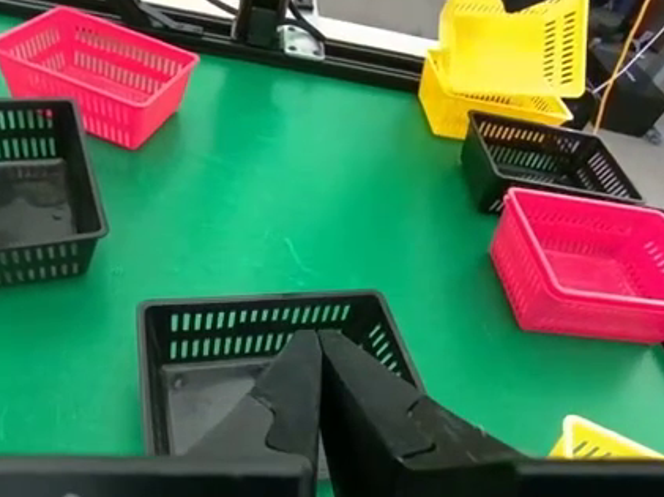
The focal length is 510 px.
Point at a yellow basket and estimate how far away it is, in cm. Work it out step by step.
Position in the image: (518, 52)
Opposite edges: (441, 34), (586, 42)
Span in pixels = √((586 - 441)² + (42 - 34)²) = 145 px
Physical span ≈ 15.1 cm
Depth = focal length · physical span / span in pixels = 510 · 15.1 / 145 = 53.1 cm
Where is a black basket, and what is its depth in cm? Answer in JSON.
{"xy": [5, 226], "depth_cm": 35.8}
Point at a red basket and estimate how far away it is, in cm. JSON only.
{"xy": [604, 276], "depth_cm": 44.8}
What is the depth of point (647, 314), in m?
0.368
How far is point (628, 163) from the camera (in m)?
2.279
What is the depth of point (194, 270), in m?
0.371
